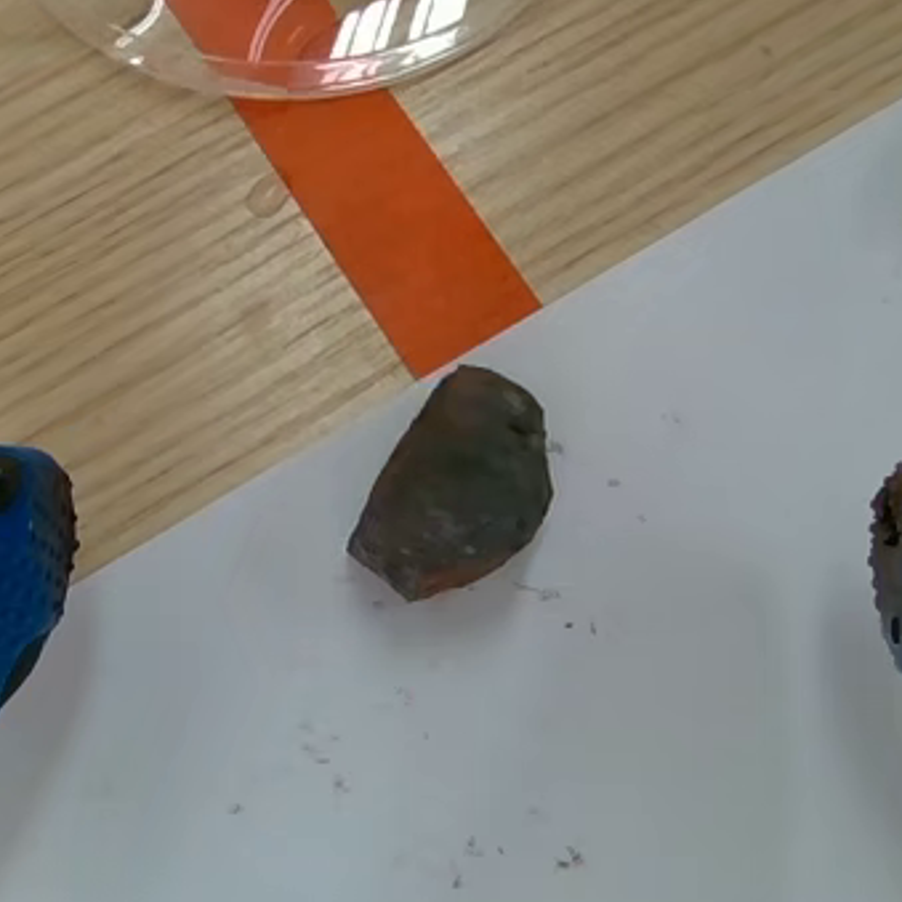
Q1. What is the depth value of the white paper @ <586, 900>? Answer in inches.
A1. About 4.7 inches.

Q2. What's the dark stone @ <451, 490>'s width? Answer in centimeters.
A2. About 1.9 centimeters.

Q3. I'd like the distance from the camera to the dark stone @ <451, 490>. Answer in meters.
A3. About 0.111 meters.

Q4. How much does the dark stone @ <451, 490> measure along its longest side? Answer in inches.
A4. About 1.1 inches.

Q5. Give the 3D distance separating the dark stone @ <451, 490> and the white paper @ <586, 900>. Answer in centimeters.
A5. About 5.1 centimeters.

